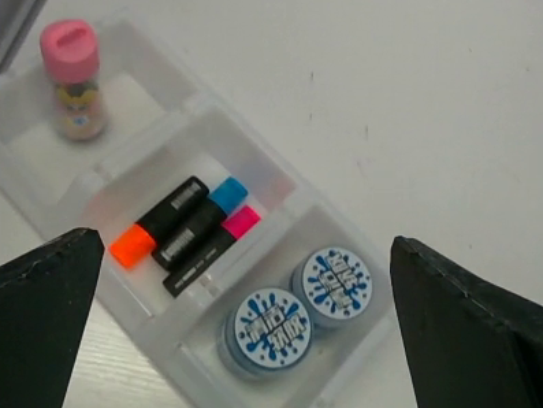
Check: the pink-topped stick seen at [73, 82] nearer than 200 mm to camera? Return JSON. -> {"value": false}
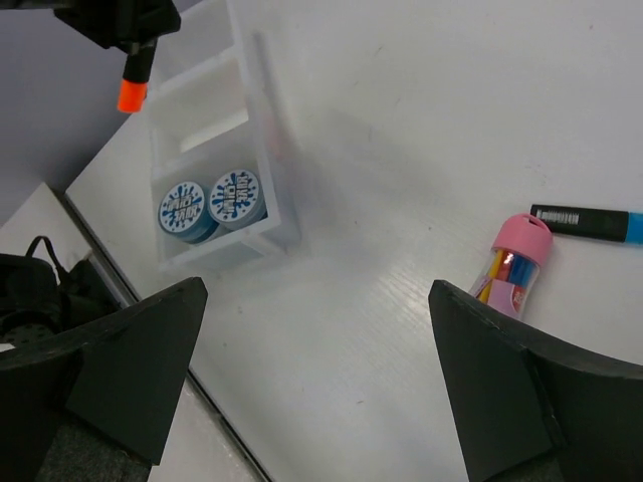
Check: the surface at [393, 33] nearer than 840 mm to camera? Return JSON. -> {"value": true}
